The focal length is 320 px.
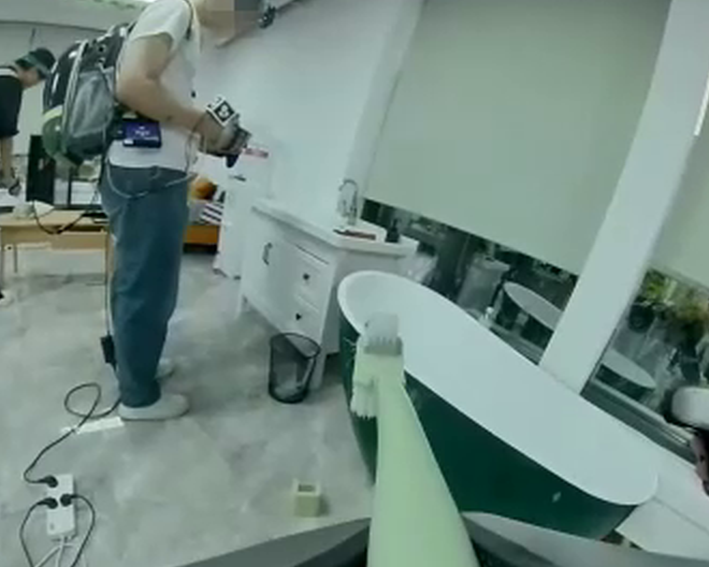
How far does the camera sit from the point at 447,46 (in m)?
1.805

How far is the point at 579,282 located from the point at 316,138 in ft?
6.840

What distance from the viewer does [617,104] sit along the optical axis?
1092 millimetres

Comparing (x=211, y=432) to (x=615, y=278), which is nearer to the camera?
(x=615, y=278)

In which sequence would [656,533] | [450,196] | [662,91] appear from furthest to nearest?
[450,196], [662,91], [656,533]

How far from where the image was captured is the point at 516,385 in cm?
118.6

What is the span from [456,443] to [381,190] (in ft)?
5.760

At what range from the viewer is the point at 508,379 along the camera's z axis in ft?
4.002

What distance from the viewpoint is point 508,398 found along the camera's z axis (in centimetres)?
120.4

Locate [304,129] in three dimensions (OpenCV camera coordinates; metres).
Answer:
(-0.426, -1.234, 2.614)

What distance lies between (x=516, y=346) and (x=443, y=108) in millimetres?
1482

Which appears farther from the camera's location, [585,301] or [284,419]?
[284,419]

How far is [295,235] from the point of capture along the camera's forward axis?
1.714 meters

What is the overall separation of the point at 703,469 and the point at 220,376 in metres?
1.771

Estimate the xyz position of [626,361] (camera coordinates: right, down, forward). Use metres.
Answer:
(1.255, 0.324, 1.147)

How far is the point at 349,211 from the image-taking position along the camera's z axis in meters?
1.985

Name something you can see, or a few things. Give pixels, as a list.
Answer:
- tub [486,409]

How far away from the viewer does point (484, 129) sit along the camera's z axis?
1607 mm
